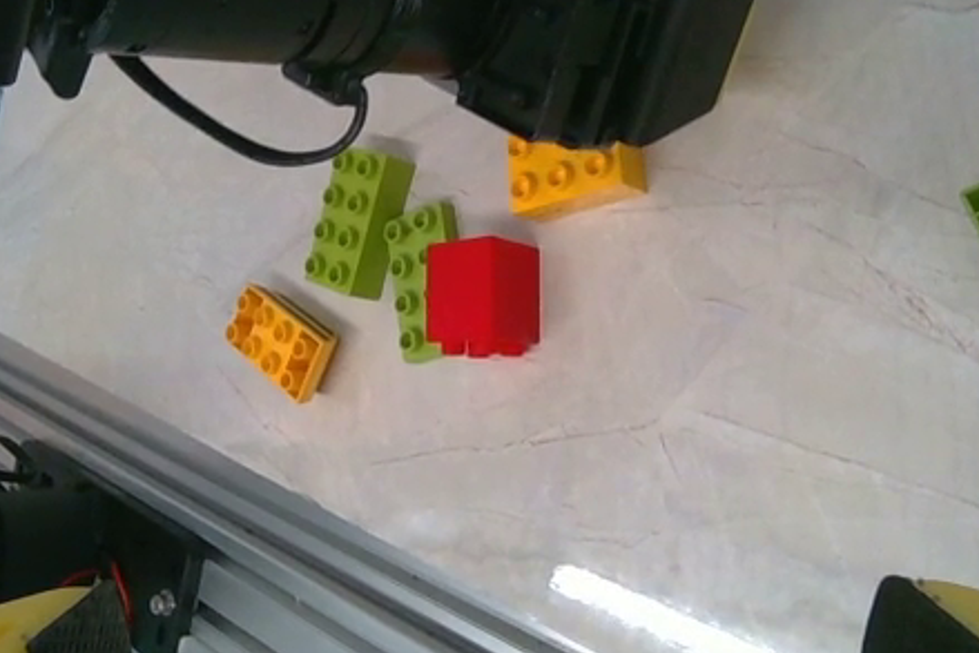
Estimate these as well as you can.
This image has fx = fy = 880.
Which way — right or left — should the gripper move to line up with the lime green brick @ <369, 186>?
left

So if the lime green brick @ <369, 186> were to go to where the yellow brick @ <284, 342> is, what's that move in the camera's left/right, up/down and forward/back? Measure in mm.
left: 41, down: 69, forward: 21

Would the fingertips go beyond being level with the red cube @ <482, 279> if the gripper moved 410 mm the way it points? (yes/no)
Yes.

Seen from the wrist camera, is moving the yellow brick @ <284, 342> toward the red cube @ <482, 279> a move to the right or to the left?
right

